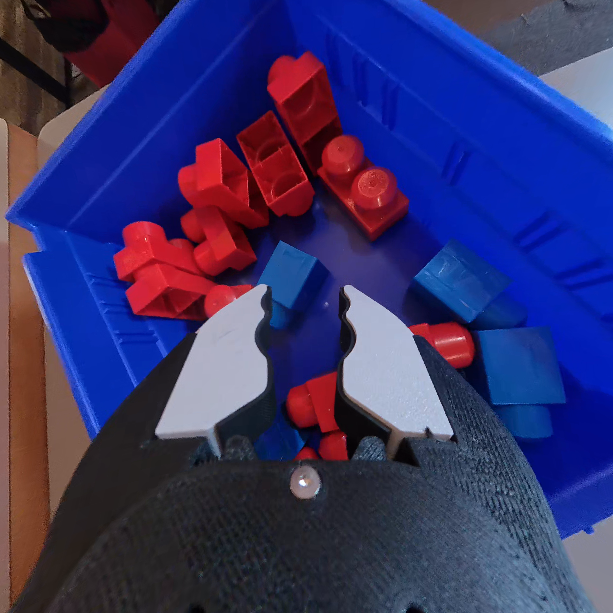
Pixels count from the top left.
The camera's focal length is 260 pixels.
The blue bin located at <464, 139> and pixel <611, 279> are 0.076 meters apart.
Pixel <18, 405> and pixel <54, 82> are 2.199 meters apart.
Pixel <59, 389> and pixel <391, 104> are 0.381 meters apart.
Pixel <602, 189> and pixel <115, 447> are 0.152 meters apart.
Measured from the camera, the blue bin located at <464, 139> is 0.107 meters away.
